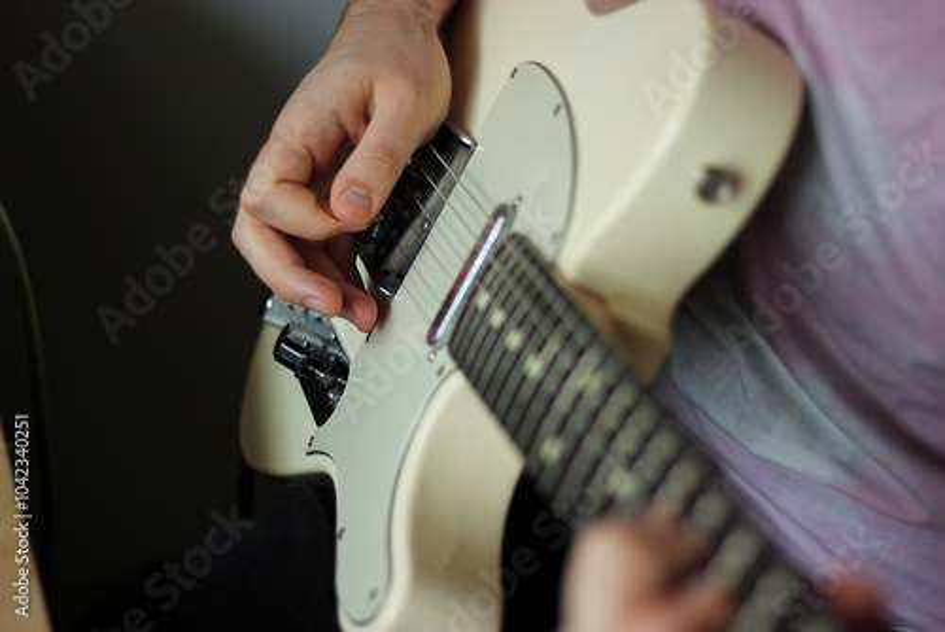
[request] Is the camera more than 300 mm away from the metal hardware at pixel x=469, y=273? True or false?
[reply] True.
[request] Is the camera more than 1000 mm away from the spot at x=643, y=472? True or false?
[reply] False.
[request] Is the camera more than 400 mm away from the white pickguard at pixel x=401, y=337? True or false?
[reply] True.
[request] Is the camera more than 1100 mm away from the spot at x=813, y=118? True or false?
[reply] False.
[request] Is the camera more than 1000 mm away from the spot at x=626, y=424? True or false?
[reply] False.
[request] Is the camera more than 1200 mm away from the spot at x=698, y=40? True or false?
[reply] False.
